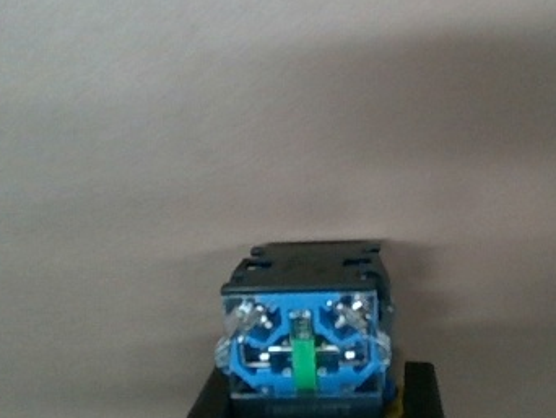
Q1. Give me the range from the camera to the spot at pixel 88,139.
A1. Around 164 mm.

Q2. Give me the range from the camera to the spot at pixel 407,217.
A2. Around 153 mm.

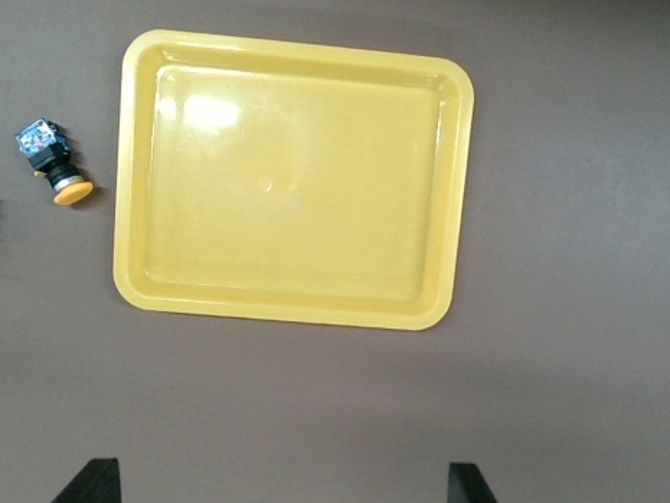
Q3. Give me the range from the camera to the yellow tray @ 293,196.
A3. Around 563 mm.

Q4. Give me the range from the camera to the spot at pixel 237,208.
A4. Around 561 mm.

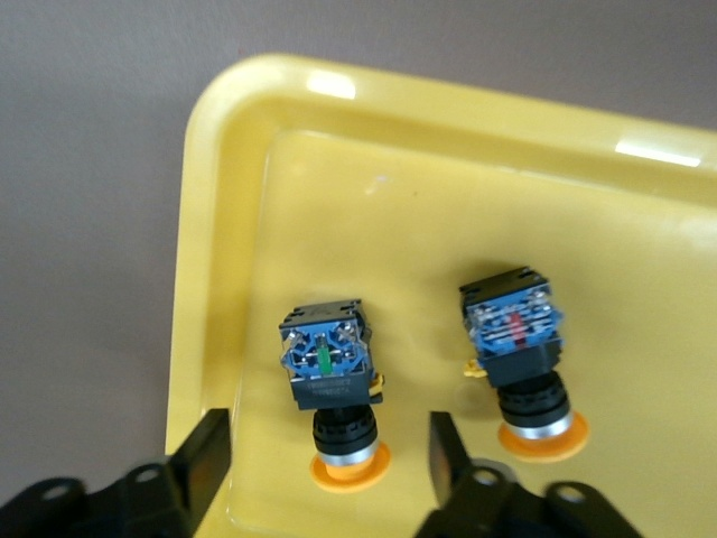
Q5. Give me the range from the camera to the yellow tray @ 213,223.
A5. Around 170 mm.

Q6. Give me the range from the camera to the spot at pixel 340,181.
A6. Around 188 mm.

